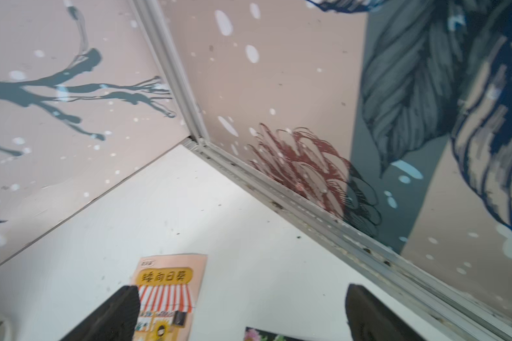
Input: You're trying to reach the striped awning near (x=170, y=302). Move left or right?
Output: To bring the tool in line with the striped awning near (x=170, y=302), nudge it left.
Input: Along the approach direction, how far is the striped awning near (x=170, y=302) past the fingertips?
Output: The approach-axis offset between the TCP and the striped awning near (x=170, y=302) is 4.9 in.
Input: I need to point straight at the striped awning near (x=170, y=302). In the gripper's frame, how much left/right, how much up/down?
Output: To line the gripper up with the striped awning near (x=170, y=302) in its own frame, it should move 3.6 in left and 7.3 in down.
